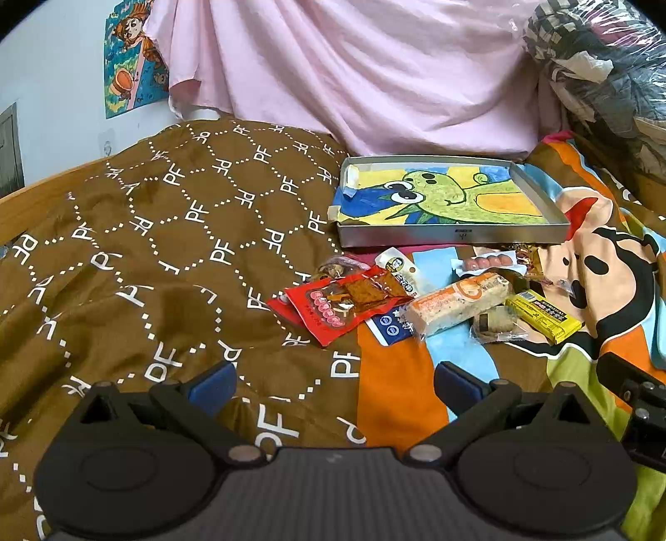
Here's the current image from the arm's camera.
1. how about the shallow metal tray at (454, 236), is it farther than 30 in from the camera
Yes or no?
no
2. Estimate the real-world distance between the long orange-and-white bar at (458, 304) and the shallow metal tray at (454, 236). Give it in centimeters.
approx. 13.0 cm
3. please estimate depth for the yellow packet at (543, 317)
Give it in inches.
approx. 11.4 in
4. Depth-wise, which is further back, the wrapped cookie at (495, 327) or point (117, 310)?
the wrapped cookie at (495, 327)
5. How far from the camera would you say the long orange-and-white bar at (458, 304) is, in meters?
approx. 0.291 m
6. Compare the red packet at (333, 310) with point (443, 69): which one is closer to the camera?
the red packet at (333, 310)
